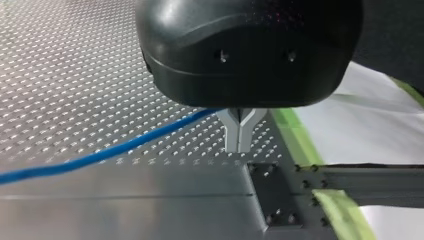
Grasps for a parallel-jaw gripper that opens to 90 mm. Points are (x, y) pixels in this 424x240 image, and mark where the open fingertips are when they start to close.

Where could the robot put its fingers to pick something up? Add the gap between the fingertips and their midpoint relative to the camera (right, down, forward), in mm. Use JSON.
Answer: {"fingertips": [[142, 133], [156, 149]], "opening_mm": 35, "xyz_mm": [-91, 16, 419]}

